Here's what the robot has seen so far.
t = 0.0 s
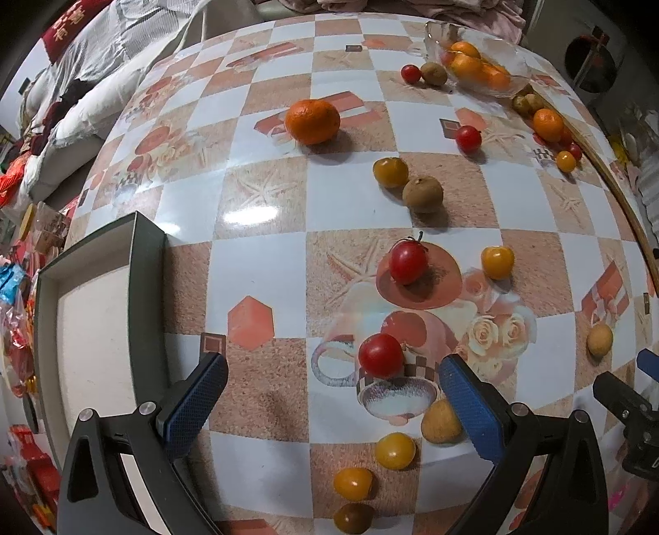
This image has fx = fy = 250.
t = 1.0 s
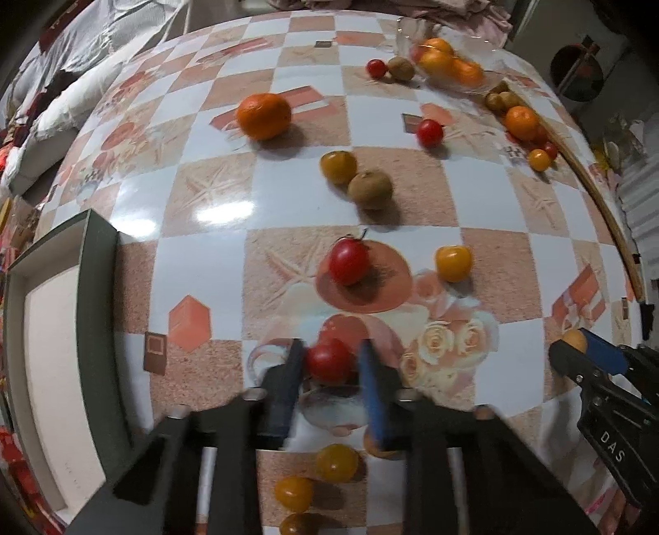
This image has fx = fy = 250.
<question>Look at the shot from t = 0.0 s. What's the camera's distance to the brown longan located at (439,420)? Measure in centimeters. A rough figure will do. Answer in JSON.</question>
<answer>{"result_cm": 11}</answer>
